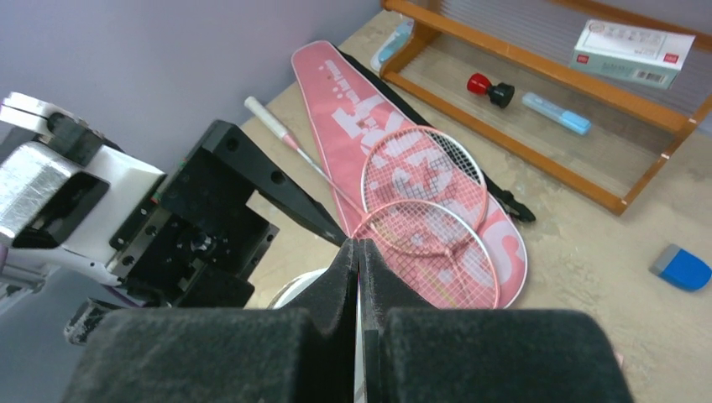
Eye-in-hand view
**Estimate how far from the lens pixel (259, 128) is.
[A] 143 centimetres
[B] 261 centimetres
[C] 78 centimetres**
C

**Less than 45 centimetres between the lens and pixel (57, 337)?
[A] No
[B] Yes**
A

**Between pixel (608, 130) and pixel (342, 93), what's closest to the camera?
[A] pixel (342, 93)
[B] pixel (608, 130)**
B

